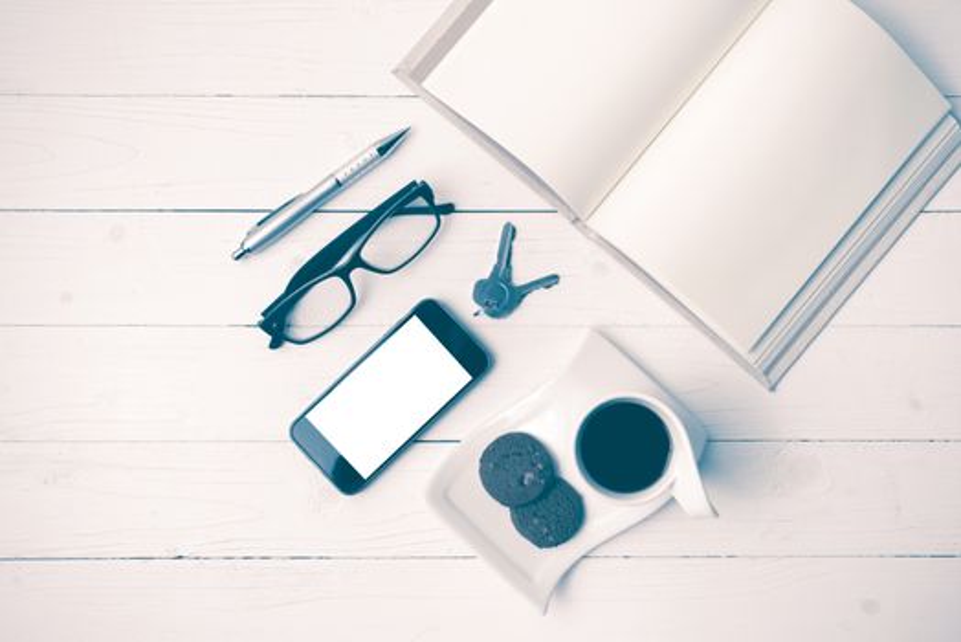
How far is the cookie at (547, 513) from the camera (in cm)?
61.4
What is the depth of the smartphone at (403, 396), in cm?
65.3
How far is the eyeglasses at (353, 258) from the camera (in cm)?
65.2
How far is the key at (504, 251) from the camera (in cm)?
64.4
